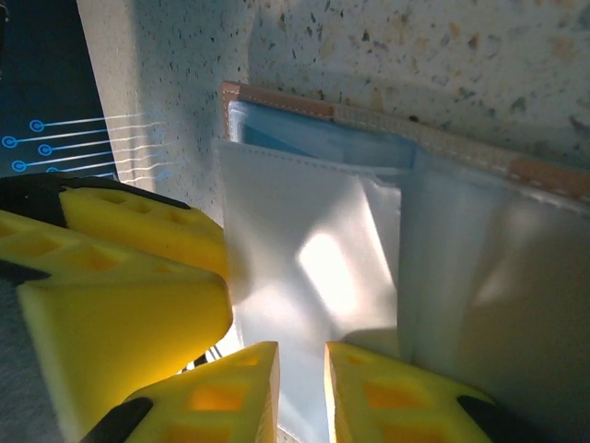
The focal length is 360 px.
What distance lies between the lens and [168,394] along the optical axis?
64 millimetres

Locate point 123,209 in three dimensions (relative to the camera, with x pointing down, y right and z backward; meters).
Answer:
(-0.005, -0.052, -0.108)

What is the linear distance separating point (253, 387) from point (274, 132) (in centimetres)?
6.1

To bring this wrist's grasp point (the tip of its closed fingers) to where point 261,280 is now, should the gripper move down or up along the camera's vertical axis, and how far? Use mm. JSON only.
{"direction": "up", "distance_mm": 18}

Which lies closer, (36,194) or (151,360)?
(151,360)

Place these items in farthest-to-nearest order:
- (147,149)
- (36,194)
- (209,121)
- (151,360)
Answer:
(147,149), (209,121), (36,194), (151,360)

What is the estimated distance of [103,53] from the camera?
0.375 meters

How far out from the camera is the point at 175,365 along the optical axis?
0.079 metres

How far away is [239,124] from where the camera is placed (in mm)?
111

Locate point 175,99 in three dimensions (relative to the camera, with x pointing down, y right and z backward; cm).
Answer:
(-6.9, -6.6, -19.6)

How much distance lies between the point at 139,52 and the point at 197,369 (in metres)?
0.233

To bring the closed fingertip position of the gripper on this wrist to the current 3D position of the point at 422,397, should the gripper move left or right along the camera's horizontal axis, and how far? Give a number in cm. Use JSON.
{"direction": "right", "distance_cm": 2.1}

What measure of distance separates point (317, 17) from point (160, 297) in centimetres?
7.2

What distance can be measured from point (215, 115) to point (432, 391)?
0.433 ft

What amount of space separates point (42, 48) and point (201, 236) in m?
0.564

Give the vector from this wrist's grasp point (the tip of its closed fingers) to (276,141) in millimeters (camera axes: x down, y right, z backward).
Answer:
(-56, -7, -1)

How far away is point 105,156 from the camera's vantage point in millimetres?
583

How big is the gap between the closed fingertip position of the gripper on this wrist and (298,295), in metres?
0.016

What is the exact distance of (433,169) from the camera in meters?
0.063

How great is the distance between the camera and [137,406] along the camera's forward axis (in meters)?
0.060

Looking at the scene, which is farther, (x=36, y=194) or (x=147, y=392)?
(x=36, y=194)

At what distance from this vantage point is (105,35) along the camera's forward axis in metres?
0.335

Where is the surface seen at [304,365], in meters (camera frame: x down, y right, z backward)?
(0.042, 0.002, -0.107)

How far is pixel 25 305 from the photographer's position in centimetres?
6.2

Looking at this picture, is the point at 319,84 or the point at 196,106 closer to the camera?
the point at 319,84

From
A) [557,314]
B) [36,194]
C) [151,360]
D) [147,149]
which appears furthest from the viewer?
[147,149]
